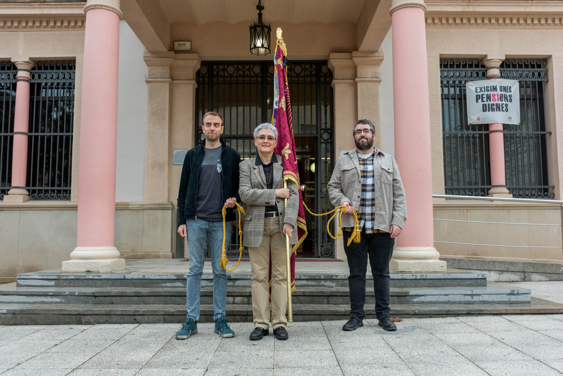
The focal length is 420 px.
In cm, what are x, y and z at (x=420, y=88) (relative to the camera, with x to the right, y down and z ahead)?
(184, -131, 556)

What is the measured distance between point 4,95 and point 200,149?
21.4 feet

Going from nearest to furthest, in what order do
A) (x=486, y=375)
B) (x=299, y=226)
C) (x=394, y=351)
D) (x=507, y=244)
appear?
(x=486, y=375) → (x=394, y=351) → (x=299, y=226) → (x=507, y=244)

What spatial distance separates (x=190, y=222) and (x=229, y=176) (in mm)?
562

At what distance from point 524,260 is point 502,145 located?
220cm

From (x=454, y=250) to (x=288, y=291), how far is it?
16.9ft

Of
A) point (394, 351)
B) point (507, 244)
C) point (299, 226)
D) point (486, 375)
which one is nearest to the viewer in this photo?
point (486, 375)

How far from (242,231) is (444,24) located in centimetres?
669

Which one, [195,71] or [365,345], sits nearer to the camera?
[365,345]

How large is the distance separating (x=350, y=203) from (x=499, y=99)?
5.72m

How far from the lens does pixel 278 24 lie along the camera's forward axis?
8375 mm

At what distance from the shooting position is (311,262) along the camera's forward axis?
284 inches

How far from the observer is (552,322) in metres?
4.23

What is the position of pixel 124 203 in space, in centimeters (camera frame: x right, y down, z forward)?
(-292, 29, 785)

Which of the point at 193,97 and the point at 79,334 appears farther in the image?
the point at 193,97

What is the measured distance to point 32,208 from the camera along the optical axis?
25.9ft

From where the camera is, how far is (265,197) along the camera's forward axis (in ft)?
12.1

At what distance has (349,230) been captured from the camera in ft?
13.3

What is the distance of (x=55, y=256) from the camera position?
25.6ft

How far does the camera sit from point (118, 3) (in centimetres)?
598

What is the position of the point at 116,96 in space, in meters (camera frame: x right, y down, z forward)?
(-2.32, -1.29, 5.93)

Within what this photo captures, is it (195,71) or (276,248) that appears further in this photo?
(195,71)

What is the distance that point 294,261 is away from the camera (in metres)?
4.14
